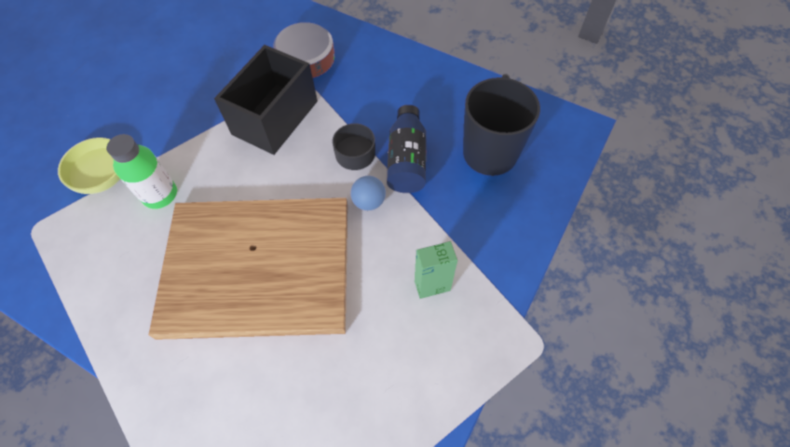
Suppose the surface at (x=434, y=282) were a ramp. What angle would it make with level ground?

90 degrees

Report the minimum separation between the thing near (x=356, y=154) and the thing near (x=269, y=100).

66 millimetres

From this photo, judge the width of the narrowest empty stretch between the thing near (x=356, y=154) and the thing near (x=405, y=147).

18 millimetres

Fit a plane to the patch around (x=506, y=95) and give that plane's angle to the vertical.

4 degrees

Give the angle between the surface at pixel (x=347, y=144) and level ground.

1 degree

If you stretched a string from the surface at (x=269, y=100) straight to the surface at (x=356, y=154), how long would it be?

156 millimetres

